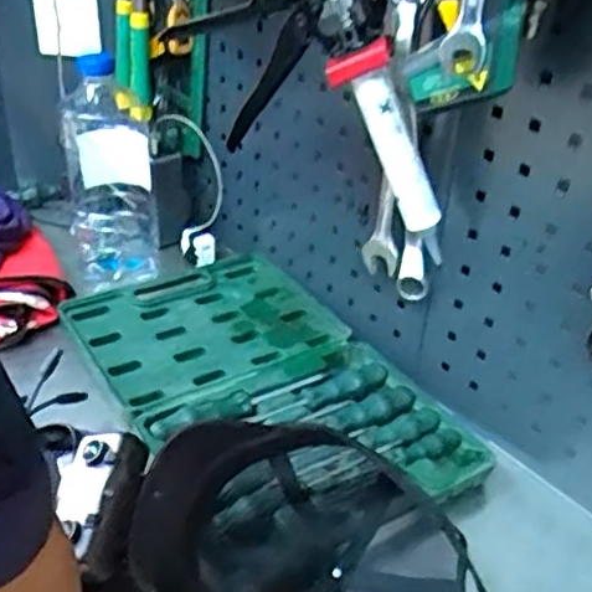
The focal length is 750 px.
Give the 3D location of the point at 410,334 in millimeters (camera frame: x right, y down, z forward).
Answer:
(120, 41, 791)

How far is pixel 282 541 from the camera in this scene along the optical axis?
60.2 cm

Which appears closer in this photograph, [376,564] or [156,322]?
[376,564]

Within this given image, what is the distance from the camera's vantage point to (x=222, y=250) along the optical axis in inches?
40.01

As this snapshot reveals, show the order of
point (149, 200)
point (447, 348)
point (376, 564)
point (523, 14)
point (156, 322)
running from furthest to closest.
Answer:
point (149, 200), point (156, 322), point (447, 348), point (376, 564), point (523, 14)

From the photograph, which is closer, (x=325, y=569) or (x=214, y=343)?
(x=325, y=569)

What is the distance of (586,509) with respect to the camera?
2.181 feet

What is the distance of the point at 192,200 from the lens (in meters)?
1.009

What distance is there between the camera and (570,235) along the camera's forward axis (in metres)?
0.607

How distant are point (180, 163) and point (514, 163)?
49.8 cm

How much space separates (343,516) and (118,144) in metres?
0.491

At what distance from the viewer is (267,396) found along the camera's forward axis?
729 millimetres

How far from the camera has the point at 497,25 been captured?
0.520m

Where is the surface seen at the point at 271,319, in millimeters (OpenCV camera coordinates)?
(-29, 28, 873)

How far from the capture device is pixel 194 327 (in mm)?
844

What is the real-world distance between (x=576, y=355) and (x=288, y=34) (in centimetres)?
35.2

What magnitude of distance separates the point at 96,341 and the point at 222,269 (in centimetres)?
20.3

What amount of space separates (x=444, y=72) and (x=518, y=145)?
118 millimetres

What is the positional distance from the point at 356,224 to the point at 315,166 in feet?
0.278

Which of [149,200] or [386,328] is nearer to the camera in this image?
[386,328]

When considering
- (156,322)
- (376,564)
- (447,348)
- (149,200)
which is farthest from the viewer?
(149,200)

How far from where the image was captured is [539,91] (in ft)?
1.908

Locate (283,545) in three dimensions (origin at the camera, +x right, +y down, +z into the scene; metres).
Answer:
(-0.010, 0.201, 0.599)
